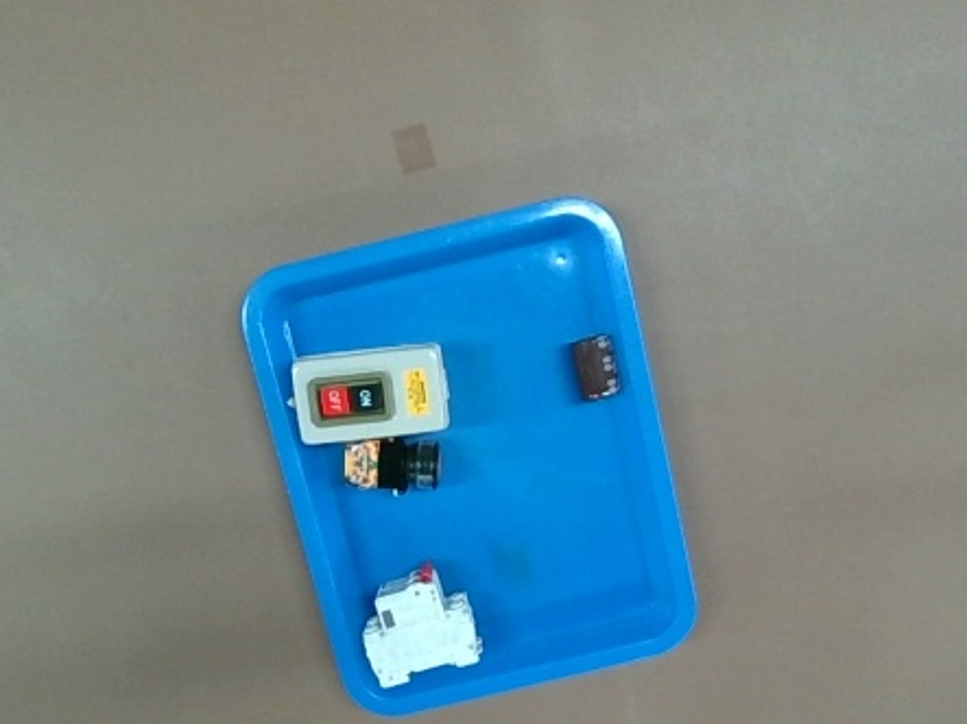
In reality, the blue tray at <551, 522> is 10.3 inches wide.
The distance from the camera to the blue tray at <551, 522> is 24.9 inches.
